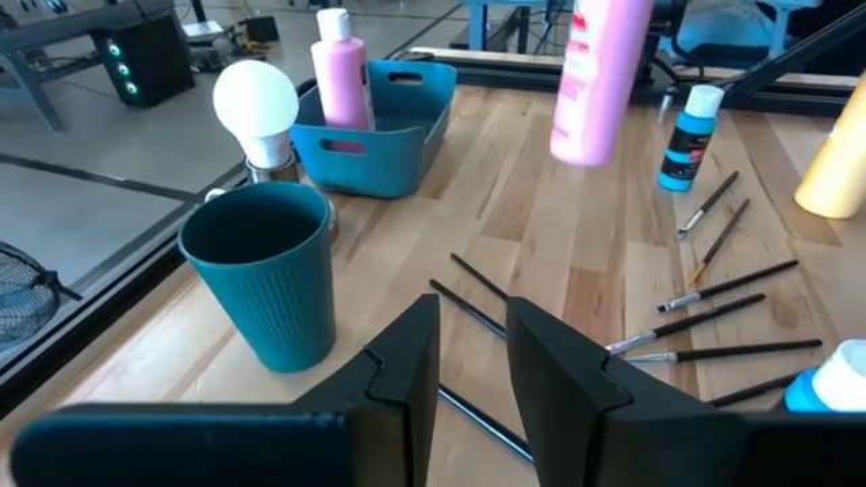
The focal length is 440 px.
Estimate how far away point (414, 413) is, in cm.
6.3
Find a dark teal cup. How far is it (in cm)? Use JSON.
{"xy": [253, 242], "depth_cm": 28.5}
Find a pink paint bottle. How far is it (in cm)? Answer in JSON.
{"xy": [587, 65], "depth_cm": 29.1}
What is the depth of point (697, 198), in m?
0.437
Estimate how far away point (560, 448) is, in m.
0.072
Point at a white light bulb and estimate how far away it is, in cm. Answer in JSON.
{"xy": [253, 89], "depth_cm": 30.3}
